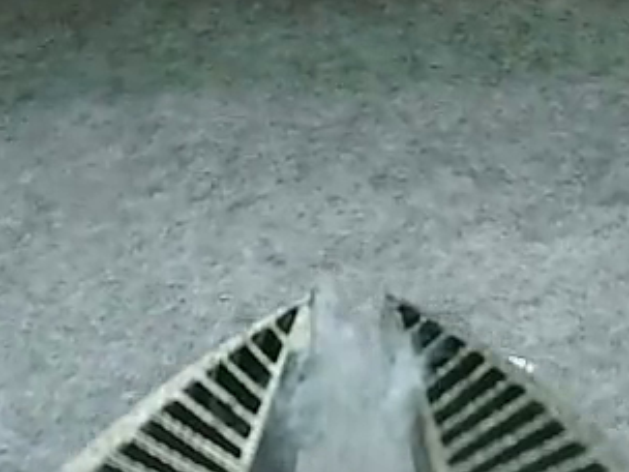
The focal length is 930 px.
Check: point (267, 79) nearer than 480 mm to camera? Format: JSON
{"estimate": true}

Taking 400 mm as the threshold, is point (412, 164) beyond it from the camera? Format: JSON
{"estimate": false}

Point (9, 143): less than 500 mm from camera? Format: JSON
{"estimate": true}

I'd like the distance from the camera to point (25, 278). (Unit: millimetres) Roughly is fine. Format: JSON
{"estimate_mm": 295}

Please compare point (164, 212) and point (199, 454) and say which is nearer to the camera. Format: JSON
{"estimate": "point (199, 454)"}

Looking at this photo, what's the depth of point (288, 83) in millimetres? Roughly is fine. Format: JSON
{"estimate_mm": 358}

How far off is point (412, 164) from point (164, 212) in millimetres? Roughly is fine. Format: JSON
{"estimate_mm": 85}

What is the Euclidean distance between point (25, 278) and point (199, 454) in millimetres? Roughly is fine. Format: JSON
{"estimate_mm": 204}

